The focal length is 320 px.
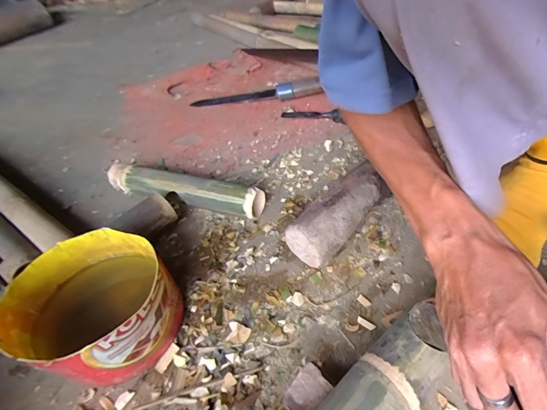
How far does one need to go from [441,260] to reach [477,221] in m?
0.04

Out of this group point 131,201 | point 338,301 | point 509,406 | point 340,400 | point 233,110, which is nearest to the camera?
point 509,406

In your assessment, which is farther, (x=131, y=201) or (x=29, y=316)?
(x=131, y=201)

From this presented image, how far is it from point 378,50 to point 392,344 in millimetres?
249

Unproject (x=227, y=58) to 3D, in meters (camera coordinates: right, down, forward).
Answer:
(-0.119, -0.393, 0.885)

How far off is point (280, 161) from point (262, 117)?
0.482 ft

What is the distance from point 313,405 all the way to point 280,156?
423 mm

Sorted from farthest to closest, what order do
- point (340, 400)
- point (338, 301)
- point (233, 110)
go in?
point (233, 110) > point (338, 301) > point (340, 400)

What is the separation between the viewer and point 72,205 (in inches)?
24.20

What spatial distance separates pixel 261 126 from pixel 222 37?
1.595 feet

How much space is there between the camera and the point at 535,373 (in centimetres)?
15.5

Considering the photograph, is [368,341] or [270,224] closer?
[368,341]

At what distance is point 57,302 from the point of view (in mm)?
420

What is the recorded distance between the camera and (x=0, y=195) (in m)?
0.58

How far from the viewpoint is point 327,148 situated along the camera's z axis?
61.5cm

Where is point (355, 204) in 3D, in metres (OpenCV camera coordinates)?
(0.114, 0.000, 0.432)

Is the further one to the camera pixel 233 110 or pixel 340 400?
pixel 233 110

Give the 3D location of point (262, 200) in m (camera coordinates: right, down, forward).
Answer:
(-0.015, -0.007, 0.514)

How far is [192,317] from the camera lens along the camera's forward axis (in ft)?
1.39

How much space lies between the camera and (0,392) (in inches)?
15.70

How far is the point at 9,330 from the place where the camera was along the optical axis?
360 mm

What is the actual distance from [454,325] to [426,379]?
96 millimetres

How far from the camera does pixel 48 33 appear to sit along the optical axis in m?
1.59
